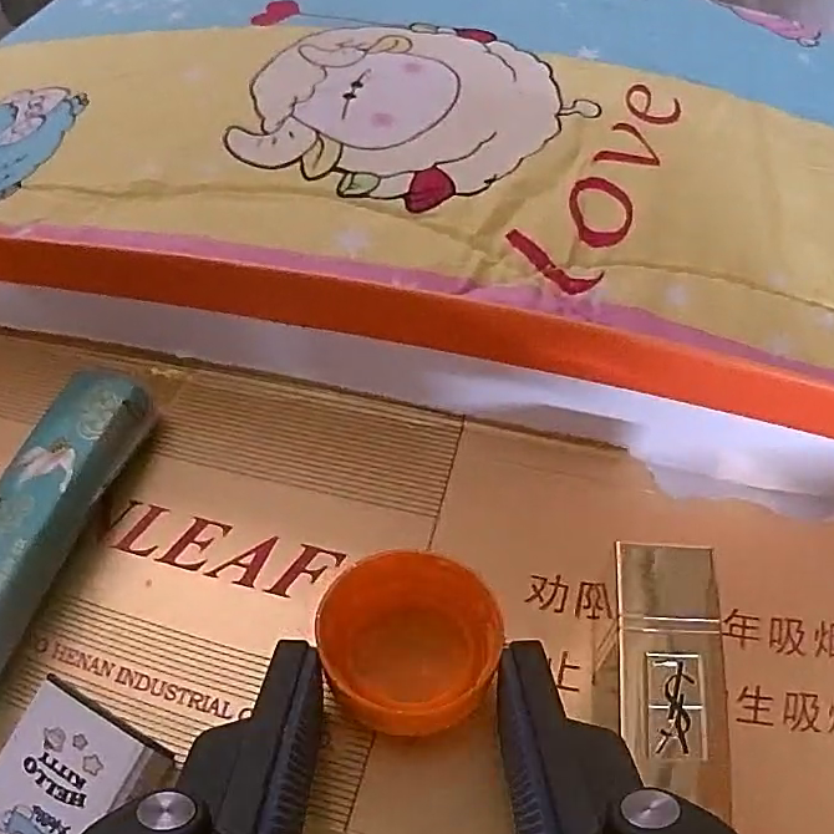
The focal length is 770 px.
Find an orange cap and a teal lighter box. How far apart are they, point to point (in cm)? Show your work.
Orange cap: pixel (412, 639), depth ≈ 12.4 cm
Teal lighter box: pixel (25, 542), depth ≈ 12.8 cm
Offset in the image plane ≈ 7.3 cm
Depth offset = 12.8 − 12.4 = 0.4 cm
Total distance = √(offset in the image plane² + depth offset²) = √(7.3² + 0.4²) = 7.3 cm
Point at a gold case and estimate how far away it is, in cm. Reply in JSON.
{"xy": [671, 666], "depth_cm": 11.2}
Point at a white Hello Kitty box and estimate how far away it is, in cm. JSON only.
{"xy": [51, 784], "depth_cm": 10.3}
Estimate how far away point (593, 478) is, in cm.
14.8
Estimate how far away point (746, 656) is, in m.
0.13
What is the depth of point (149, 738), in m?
0.11
